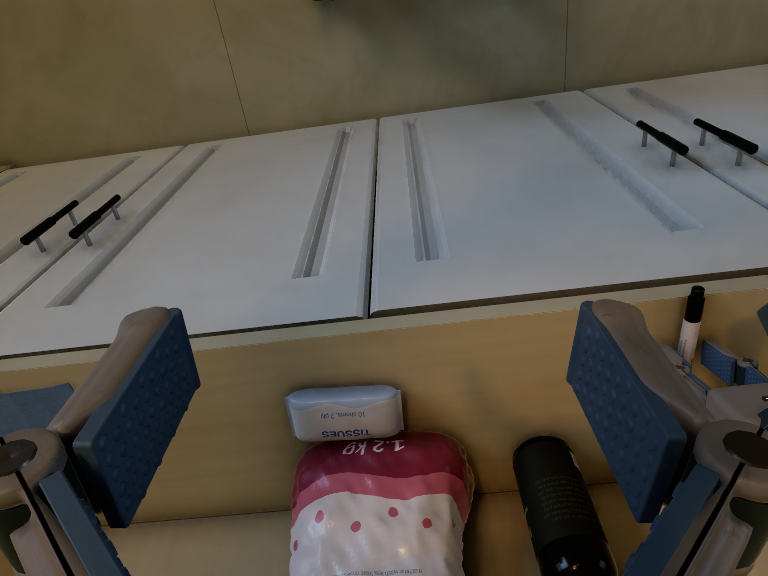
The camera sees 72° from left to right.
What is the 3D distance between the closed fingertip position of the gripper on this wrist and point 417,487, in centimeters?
38.8

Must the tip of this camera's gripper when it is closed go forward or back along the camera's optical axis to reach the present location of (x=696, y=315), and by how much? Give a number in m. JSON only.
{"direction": "forward", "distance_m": 0.324}

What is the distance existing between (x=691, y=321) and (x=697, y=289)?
31mm

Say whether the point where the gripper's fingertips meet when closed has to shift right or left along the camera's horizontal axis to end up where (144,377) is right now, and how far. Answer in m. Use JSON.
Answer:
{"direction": "left", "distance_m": 0.049}

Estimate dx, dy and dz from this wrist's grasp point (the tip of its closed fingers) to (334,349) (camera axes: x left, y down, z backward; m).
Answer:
(0.046, 0.044, -0.362)

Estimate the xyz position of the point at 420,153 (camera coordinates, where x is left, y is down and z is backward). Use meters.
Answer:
(-0.065, -0.239, -0.946)

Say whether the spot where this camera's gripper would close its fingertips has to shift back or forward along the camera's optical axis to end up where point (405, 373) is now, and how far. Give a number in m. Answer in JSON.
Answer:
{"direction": "forward", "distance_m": 0.376}

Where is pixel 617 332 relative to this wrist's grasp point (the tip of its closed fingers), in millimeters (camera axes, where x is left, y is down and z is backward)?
(-51, -4, 20)

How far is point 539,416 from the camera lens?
540mm

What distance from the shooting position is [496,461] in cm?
57.4

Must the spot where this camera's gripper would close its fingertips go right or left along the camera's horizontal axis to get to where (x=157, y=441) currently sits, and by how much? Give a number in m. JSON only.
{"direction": "left", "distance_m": 0.049}

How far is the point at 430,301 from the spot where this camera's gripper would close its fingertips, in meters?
0.38

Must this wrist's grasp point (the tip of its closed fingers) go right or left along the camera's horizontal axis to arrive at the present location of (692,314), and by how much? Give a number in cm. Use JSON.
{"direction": "right", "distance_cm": 26.8}

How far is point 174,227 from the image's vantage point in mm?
771

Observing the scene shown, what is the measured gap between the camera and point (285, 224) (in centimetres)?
72.4

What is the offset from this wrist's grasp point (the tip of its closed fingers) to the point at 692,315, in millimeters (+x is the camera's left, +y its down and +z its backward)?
(-268, 10, -325)

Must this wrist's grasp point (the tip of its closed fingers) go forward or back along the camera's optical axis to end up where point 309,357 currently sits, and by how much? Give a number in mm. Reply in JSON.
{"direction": "forward", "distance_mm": 367}

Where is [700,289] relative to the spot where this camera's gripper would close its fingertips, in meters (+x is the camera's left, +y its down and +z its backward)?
(-0.269, -0.012, -0.315)
